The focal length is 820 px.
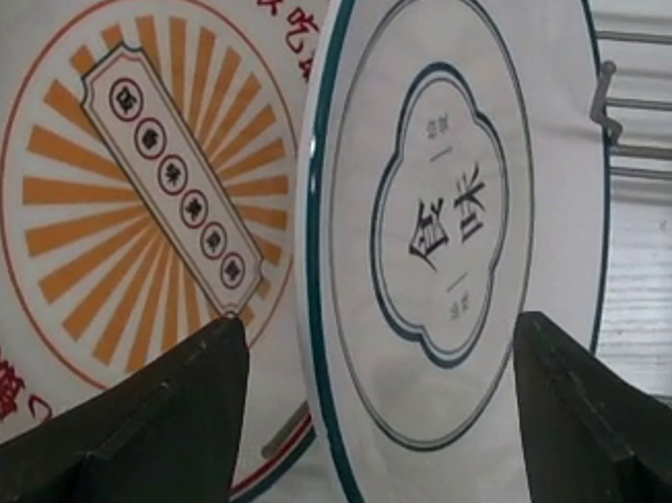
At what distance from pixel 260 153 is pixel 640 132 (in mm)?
166

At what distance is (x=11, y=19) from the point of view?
199mm

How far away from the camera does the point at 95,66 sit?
228mm

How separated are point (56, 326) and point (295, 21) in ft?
0.44

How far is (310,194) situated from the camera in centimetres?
16.4

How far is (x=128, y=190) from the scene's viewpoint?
9.59 inches

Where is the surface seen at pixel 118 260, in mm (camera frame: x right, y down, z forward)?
(-62, 3, 242)

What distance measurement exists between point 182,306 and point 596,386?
0.18 m

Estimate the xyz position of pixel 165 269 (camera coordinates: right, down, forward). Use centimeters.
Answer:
(-5.2, 0.5, 25.7)

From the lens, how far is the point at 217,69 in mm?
266

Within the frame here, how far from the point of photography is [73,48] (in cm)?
22.0

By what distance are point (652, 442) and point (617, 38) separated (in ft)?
0.96

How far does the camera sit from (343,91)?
0.575ft

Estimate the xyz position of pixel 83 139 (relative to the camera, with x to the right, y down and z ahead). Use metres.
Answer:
(-0.069, -0.031, 0.229)

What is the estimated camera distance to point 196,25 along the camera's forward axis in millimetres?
257

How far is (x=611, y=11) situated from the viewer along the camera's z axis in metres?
0.35

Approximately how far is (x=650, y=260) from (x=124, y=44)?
0.22m
